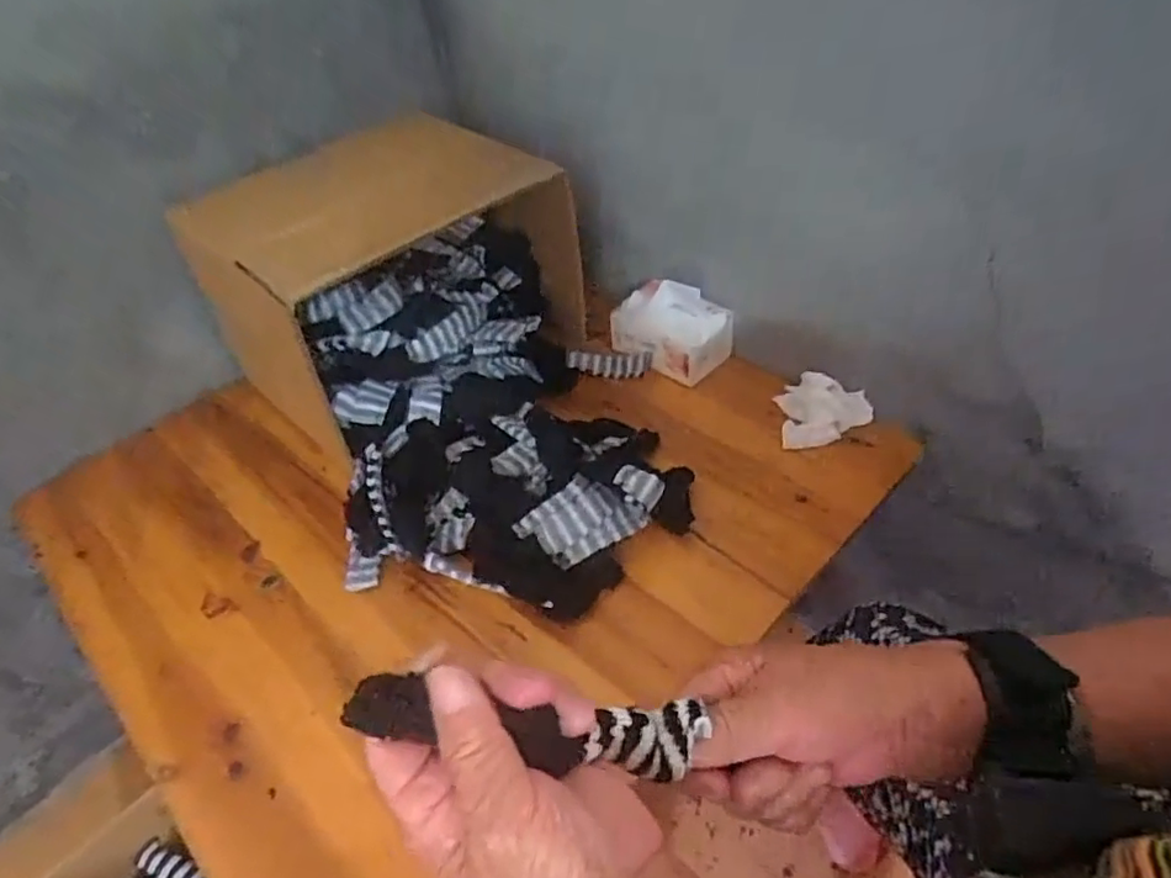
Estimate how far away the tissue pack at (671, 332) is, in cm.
90.9
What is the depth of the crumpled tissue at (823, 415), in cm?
81.2
